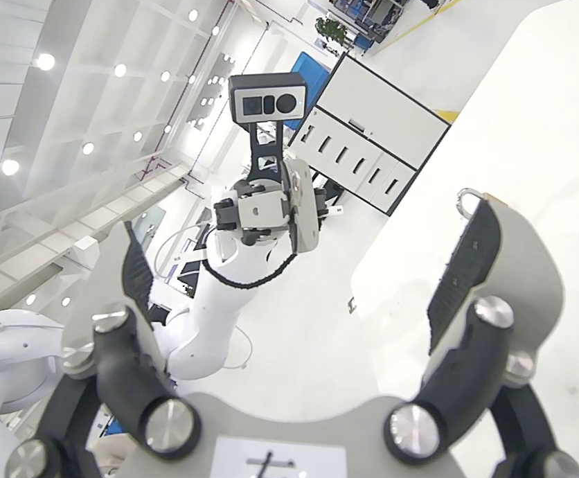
Quick one: depth of the white cabinet seen at (366, 143)? Use metres.

About 2.47m.

Can you tell how far pixel (487, 295) is from the camera? Use metres.

Its depth is about 0.08m.

depth from camera for pixel (179, 16)
Use metres.

The depth is 4.88m.

between pixel (578, 452) and pixel (209, 155) which is further from camera

That's pixel (209, 155).

Need to know the nearer one: pixel (422, 407) or pixel (128, 140).

The nearer one is pixel (422, 407).

i need the depth for pixel (233, 91)
Use metres.

The depth is 0.26m.

Estimate how far the white cabinet seen at (366, 143) lies from pixel (179, 16) in the physical scene. Use metres.

I get 4.39m.

